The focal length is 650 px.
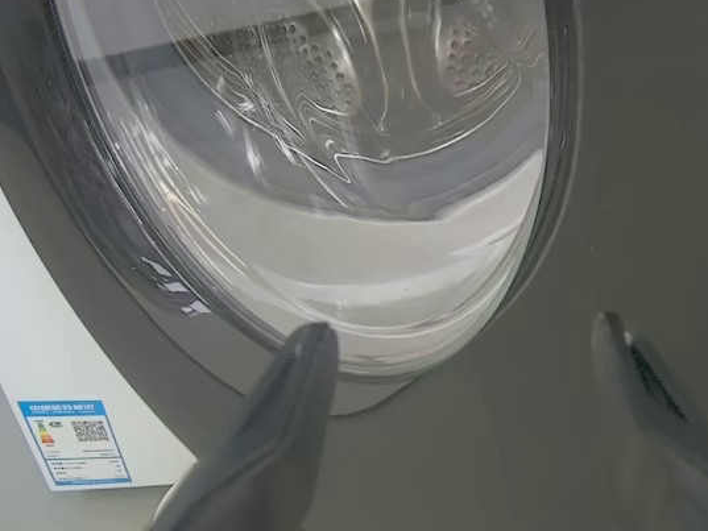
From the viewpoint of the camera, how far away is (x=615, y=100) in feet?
0.452

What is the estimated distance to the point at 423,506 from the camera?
0.247 metres

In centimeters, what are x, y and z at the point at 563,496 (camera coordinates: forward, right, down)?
(19.8, 6.4, 7.1)

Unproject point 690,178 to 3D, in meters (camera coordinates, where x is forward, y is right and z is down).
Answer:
(0.130, 0.072, -0.018)

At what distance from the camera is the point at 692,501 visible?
0.072 meters

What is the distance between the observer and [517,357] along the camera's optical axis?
19.3 cm

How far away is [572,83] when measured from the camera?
5.69 inches

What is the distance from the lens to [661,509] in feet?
0.249

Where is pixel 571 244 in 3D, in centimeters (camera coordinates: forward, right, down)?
(16.4, 5.6, -0.5)

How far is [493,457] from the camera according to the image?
21.3 centimetres

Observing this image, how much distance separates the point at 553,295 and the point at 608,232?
29 mm

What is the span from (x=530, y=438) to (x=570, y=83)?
11.0 centimetres

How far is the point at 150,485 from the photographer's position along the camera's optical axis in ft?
2.170

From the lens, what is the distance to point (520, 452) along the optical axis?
204 millimetres
